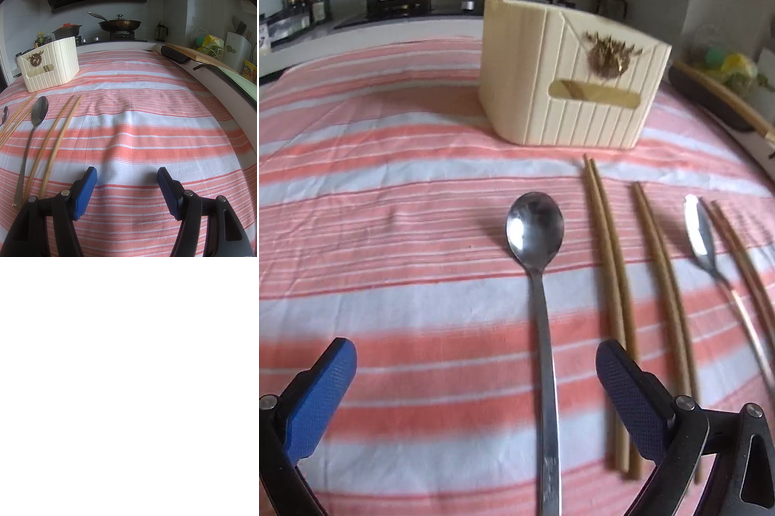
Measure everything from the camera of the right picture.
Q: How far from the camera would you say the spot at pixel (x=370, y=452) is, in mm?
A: 92 mm
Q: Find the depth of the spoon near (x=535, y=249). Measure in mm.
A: 165 mm
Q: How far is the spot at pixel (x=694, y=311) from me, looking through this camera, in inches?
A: 6.6 in
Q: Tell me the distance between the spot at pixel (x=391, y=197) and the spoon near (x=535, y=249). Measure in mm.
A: 102 mm
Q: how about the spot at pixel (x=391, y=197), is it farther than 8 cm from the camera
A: Yes
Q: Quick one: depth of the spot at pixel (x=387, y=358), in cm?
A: 11.9 cm
